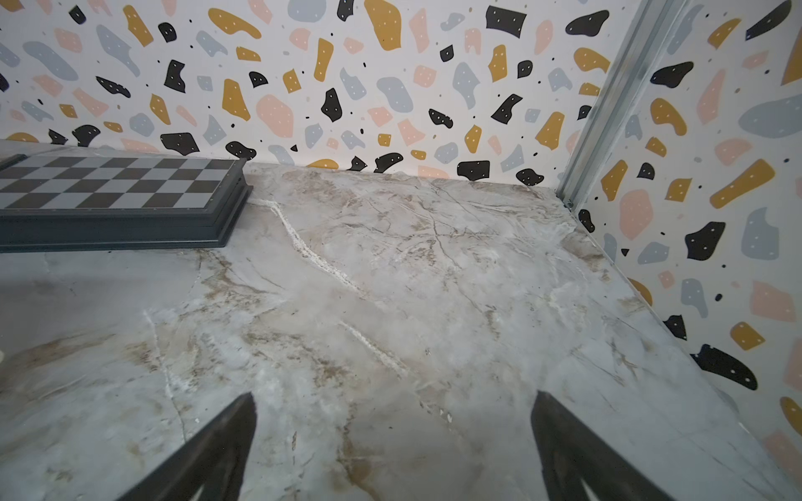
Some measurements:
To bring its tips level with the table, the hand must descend 10 centimeters.
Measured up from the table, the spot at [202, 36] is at 15 centimeters.
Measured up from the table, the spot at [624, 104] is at 12 centimeters.
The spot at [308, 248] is 0 centimeters above the table.
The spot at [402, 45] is 16 centimeters above the table.
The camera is 19 centimeters above the table.
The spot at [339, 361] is 0 centimeters above the table.
